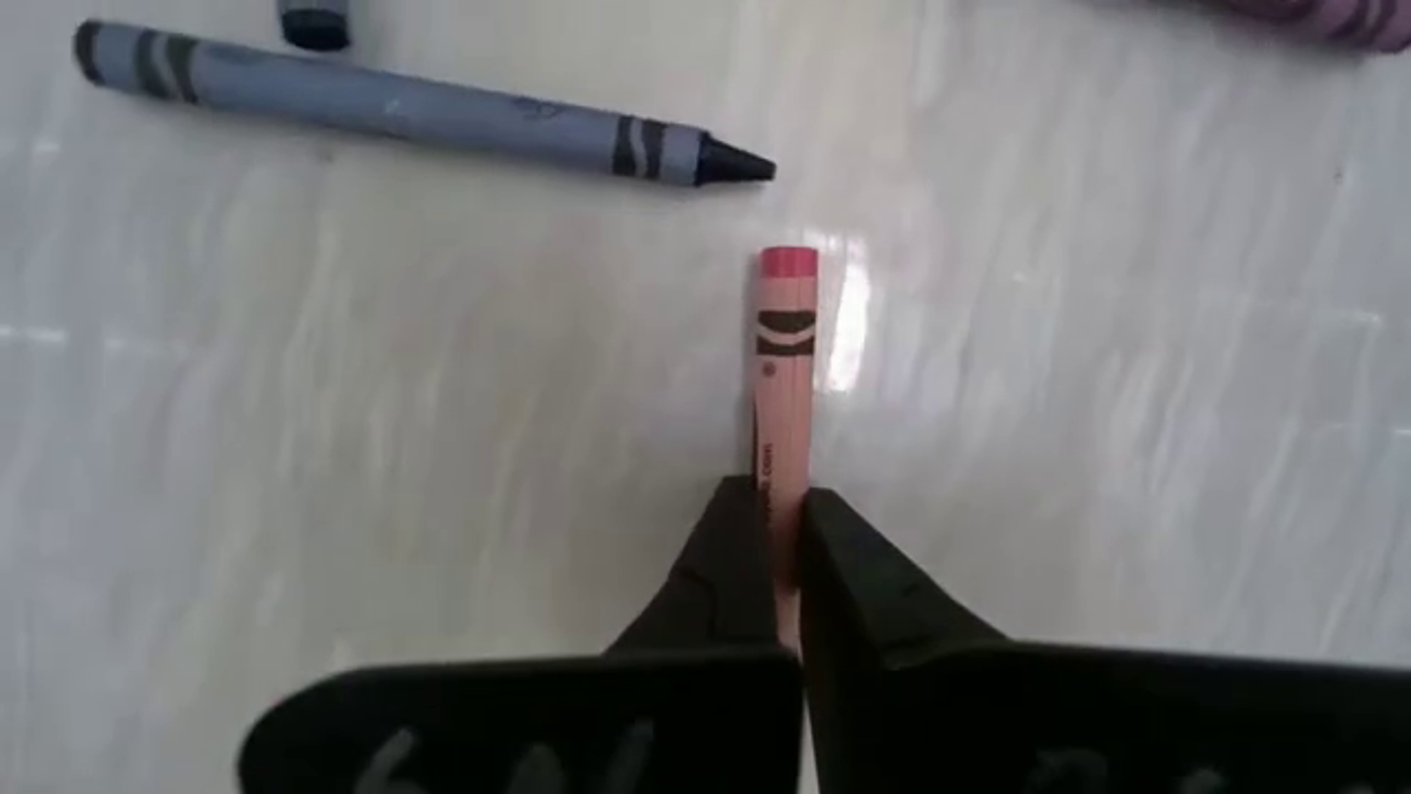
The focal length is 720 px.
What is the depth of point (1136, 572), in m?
0.11
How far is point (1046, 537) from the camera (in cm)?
10.7
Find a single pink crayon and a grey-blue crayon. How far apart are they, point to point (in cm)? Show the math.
Single pink crayon: at (788, 356), depth ~ 9.5 cm
Grey-blue crayon: at (422, 106), depth ~ 8.3 cm
Gap across the image ~ 5.2 cm
Depth gap = 9.5 - 8.3 = 1.2 cm
Total distance = sqrt(gap across the image**2 + depth gap**2) = sqrt(5.2**2 + 1.2**2) = 5.3 cm
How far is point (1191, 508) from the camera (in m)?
0.11
